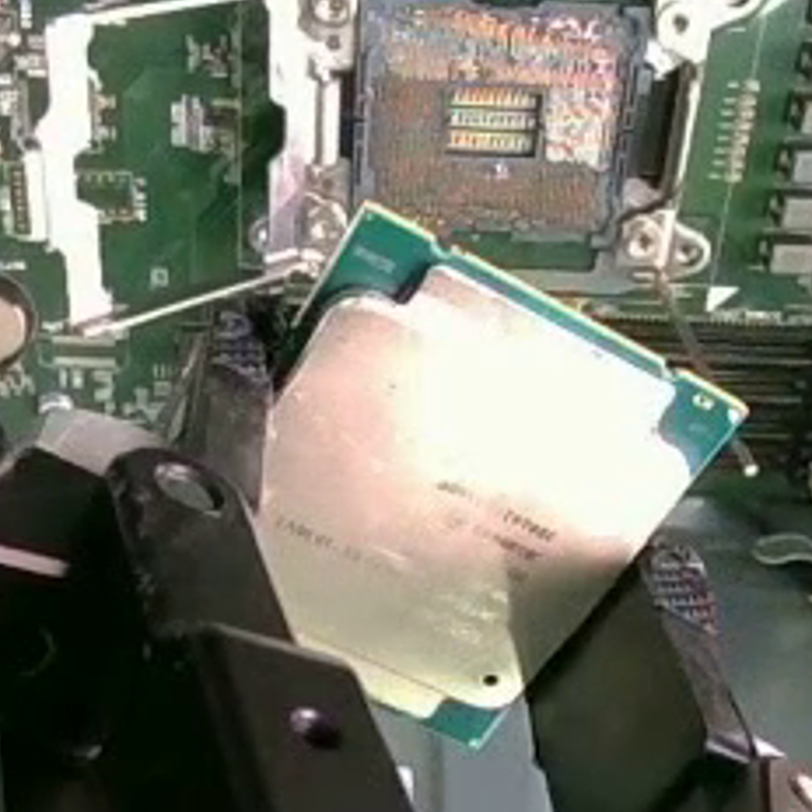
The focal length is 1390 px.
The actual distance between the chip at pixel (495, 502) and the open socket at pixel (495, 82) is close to 17 centimetres.
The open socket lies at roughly 29 centimetres from the camera.
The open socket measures 6 centimetres across.
